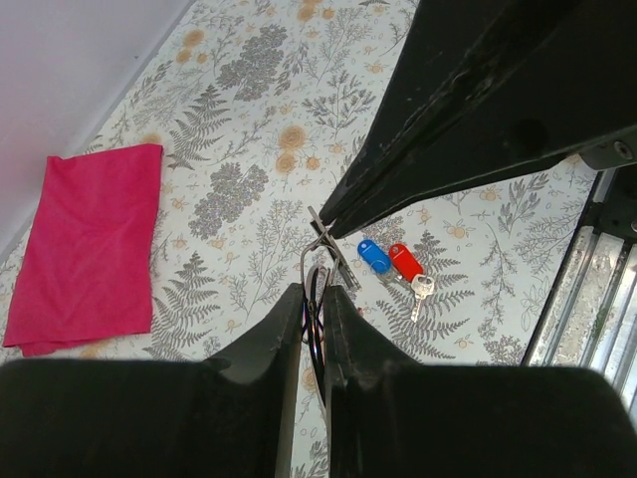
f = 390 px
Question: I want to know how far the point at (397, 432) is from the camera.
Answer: Approximately 3.7 cm.

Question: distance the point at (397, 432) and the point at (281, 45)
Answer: Approximately 67.1 cm.

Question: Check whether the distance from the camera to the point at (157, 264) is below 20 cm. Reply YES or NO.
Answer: NO.

